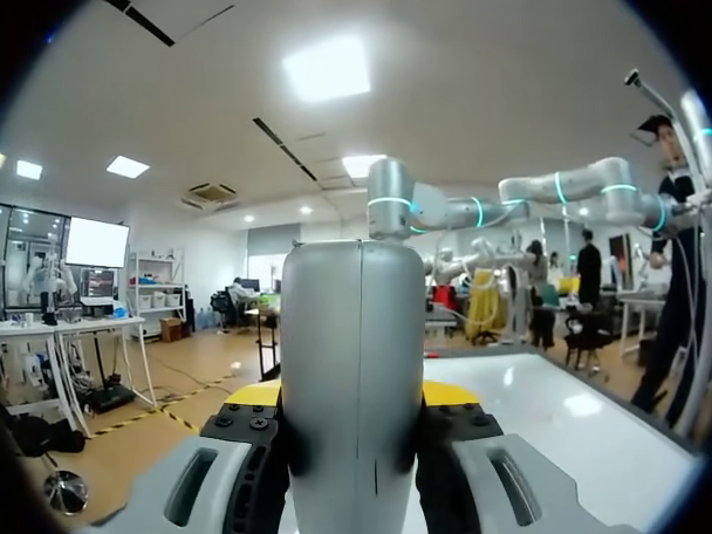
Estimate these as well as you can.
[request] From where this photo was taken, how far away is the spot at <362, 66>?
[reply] approx. 1.41 metres
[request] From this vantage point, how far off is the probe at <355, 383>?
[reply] approx. 0.07 metres
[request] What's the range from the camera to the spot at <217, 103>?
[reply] approx. 1.65 metres
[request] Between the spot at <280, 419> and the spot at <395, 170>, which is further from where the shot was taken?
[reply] the spot at <395, 170>
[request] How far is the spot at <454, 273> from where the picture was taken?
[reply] approx. 1.59 metres
